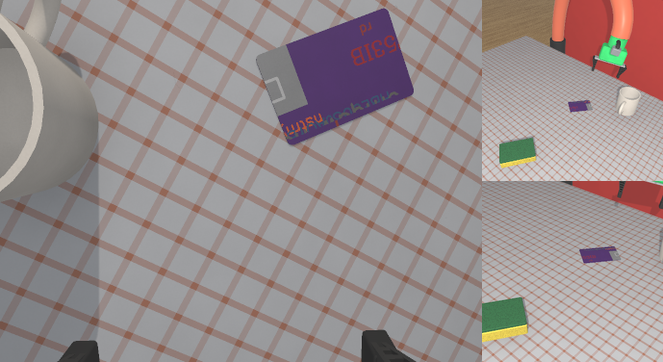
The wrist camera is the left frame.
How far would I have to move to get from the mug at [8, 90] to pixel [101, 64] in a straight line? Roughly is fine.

The distance is about 5 centimetres.

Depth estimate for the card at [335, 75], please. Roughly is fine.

The depth is 22 centimetres.

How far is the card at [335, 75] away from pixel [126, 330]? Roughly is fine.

Straight line: 19 centimetres.

